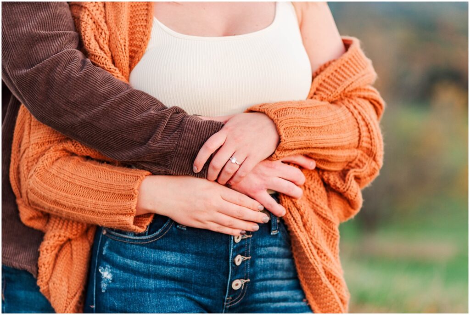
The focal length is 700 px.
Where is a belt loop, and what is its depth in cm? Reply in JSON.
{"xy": [274, 217], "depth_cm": 92.4}
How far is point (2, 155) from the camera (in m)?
0.99
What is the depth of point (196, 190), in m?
0.89
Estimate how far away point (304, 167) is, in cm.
95.2
